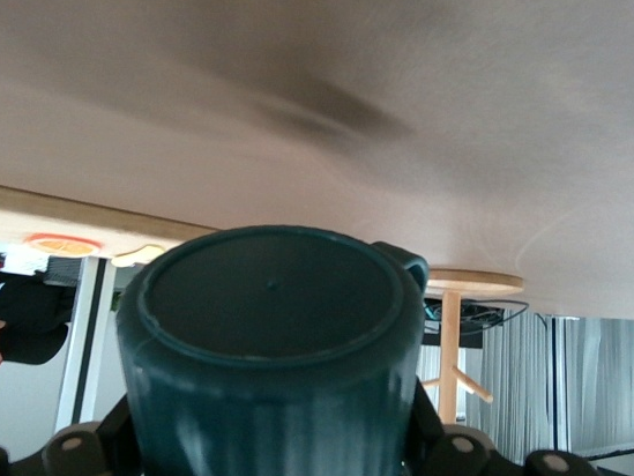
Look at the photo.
* **depth at the surface at column 215, row 75:** 12.2 centimeters.
* **farther of the surface at column 358, row 389 and the surface at column 59, row 205:** The surface at column 59, row 205.
* **distance camera to the surface at column 171, row 98:** 13.8 centimeters.
